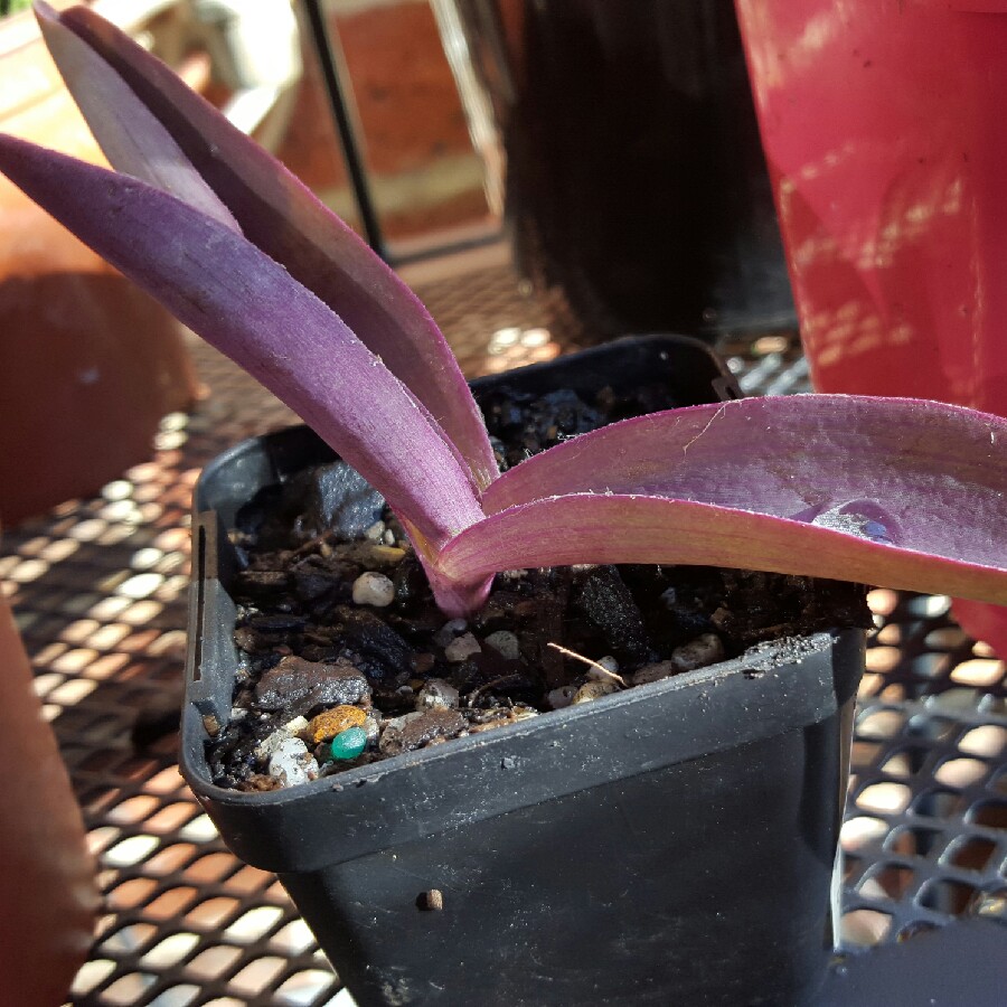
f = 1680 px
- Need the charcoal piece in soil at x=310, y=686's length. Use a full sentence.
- Lengthwise, the charcoal piece in soil at x=310, y=686 comes in at around 12 mm.
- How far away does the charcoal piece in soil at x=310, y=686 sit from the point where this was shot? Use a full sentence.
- From the viewpoint of this photo, the charcoal piece in soil at x=310, y=686 is 178 mm away.
